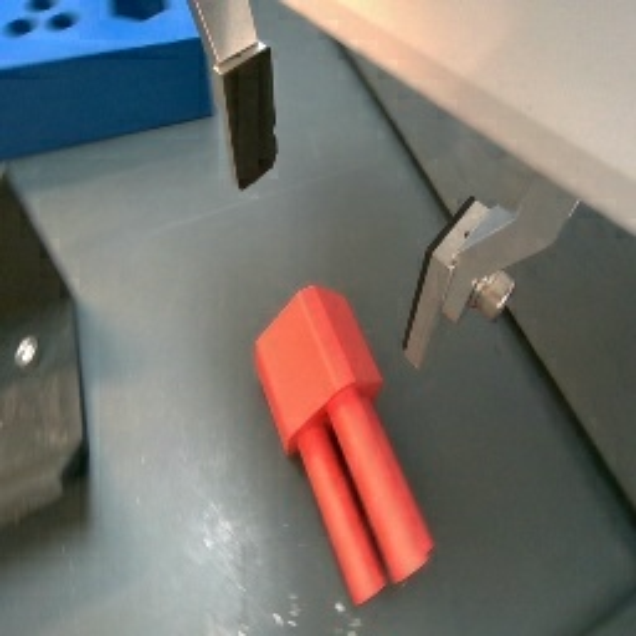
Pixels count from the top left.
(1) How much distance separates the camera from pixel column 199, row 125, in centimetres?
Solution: 31.2
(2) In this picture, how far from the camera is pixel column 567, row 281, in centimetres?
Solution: 22.1
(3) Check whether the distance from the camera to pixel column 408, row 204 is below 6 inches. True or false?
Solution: False
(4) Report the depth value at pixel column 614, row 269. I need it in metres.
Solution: 0.207
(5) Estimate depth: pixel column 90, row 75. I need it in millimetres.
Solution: 266
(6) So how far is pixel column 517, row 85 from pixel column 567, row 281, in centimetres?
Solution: 19.6
